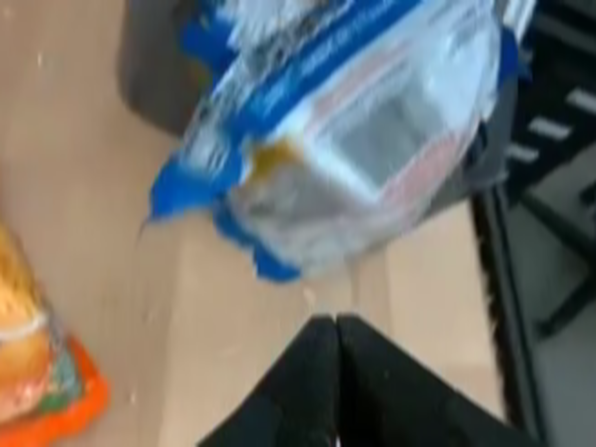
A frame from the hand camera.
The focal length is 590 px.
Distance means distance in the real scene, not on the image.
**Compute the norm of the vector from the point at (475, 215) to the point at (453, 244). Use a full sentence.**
The direct distance between the point at (475, 215) and the point at (453, 244) works out to 3.9 cm.

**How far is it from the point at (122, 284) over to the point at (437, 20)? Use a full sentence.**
The straight-line distance between the point at (122, 284) and the point at (437, 20) is 17.4 cm.

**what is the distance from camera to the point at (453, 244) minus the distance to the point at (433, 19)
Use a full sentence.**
Relative to the camera, the point at (453, 244) is deeper than the point at (433, 19) by 20.0 cm.

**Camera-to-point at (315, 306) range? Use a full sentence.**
As far as I can tell, the point at (315, 306) is 30.1 cm from the camera.

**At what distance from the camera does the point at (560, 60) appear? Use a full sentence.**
The camera is separated from the point at (560, 60) by 51.8 cm.

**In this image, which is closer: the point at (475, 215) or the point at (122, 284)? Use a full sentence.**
Of the two, the point at (475, 215) and the point at (122, 284), the one nearest the camera is the point at (122, 284).

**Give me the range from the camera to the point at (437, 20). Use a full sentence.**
The point at (437, 20) sits 16.5 cm from the camera.

